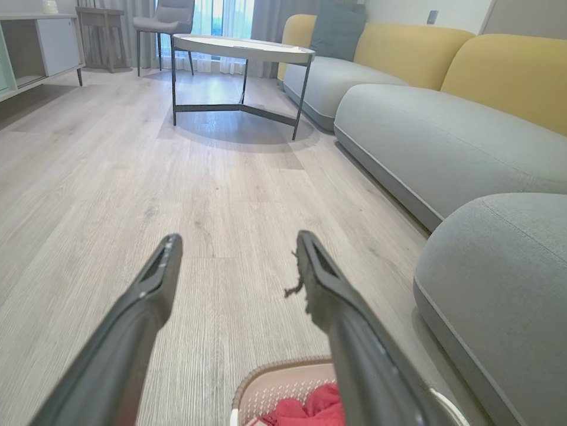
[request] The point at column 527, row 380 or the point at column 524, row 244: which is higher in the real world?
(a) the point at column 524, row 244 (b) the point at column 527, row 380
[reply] a
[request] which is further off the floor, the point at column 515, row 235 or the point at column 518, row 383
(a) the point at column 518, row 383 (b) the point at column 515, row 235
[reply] b
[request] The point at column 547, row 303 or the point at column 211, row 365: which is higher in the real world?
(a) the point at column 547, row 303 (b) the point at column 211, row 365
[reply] a
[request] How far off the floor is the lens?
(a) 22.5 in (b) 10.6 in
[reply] a
